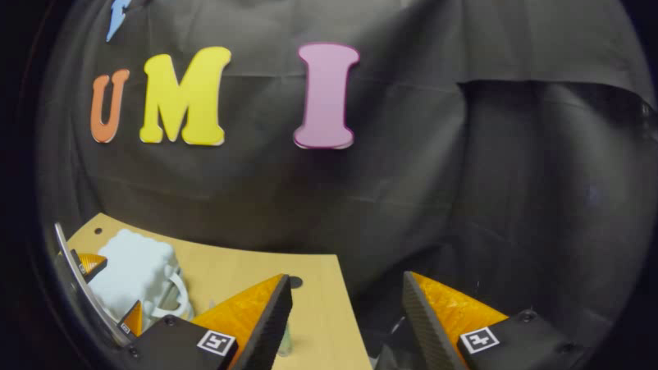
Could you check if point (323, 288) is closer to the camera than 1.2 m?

Yes.

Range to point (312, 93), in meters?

Looking through the camera, point (312, 93) is about 0.683 m away.

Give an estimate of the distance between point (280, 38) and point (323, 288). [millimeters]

Taking depth into account, point (280, 38) and point (323, 288) are 800 mm apart.

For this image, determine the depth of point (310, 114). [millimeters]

From the lens, point (310, 114) is about 698 mm away.

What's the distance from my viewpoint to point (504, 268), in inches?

The depth of point (504, 268) is 23.3 in.

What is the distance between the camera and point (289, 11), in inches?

Along the camera's viewing axis, point (289, 11) is 24.5 in out.

